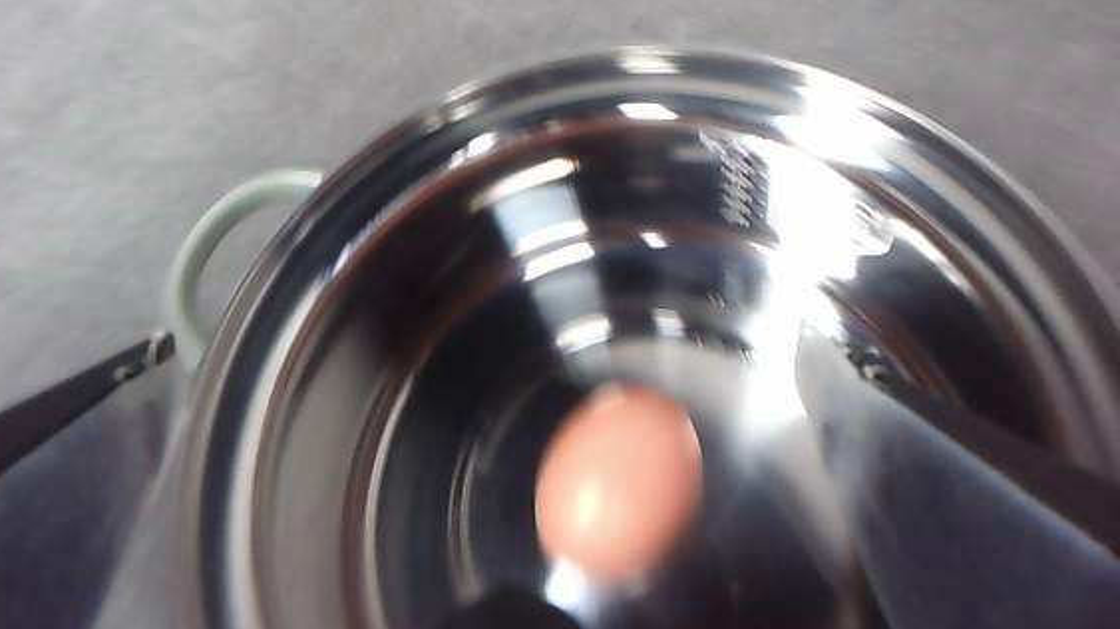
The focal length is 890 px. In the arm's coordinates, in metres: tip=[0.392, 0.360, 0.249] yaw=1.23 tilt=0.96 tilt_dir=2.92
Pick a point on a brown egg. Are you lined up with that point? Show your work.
Brown egg: at (619, 482)
Where the gripper would land, going straight down: (581, 558)
Offset right in the picture ≈ 0.013 m
Offset up in the picture ≈ 0.018 m
Picture right, in the arm's axes = (cos(yaw), sin(yaw)) = (cos(1.23), sin(1.23)) = (0.334, 0.942)
Picture up, in the arm's axes = (-sin(yaw), cos(yaw)) = (-0.942, 0.334)
Move = offset right × picture right + offset up × picture up = 0.013 × (0.334, 0.942) + 0.018 × (-0.942, 0.334) = (-0.013, 0.018) m
Goal = tip + move = (0.392, 0.360) + (-0.013, 0.018) = (0.379, 0.378) m
Length of the move = √((-0.013)² + 0.018²) = 0.022 m
Lined up (within 0.02 m)? 0.022 ≥ 0.02, so no
